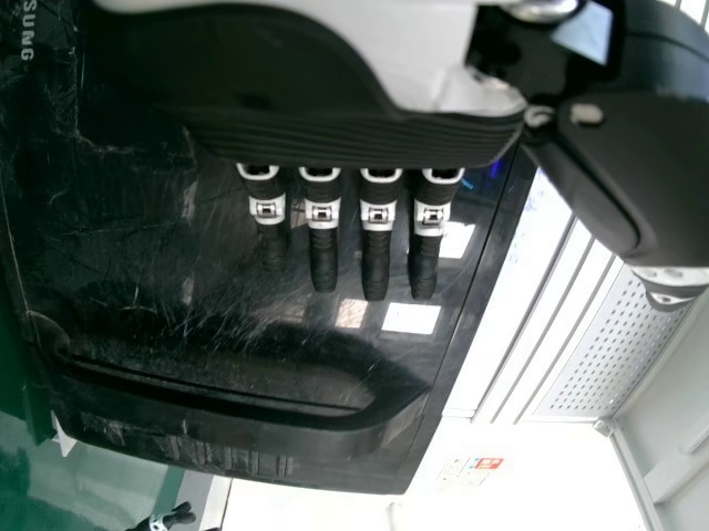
* **camera depth of the handle @ column 222, row 398:** 19 cm
* **depth diff the spot at column 387, row 461 - the spot at column 123, row 263:** 6 cm
* **depth reading for the spot at column 524, row 363:** 64 cm
* **depth at the spot at column 474, row 443:** 75 cm
* **distance between the handle @ column 222, row 398 and the spot at column 123, row 263:** 8 cm
